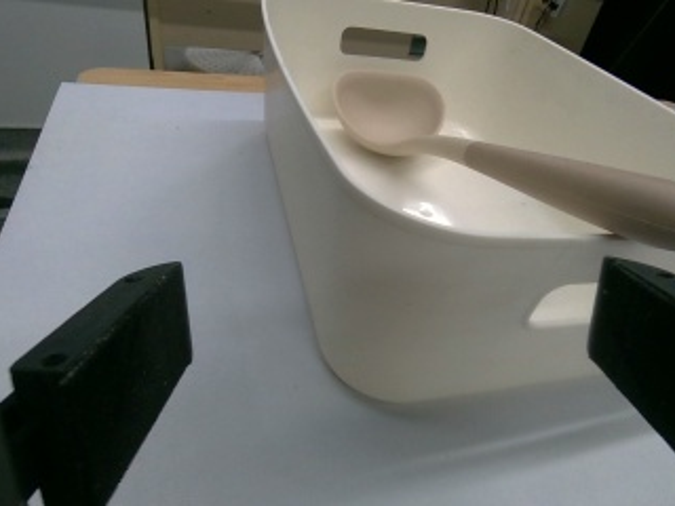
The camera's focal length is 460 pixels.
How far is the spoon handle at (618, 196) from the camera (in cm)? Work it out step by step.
Physical size ≈ 1.6 cm
Endpoints: (609, 231), (625, 172)
Size in the image = √((625 − 609)² + (231 − 172)²) = 61 px
Distance = focal length × physical size ÷ size in the image = 460 × 1.6 ÷ 61 = 12.1 cm
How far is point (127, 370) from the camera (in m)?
0.07
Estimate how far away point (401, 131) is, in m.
0.35
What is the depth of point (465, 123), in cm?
39.4
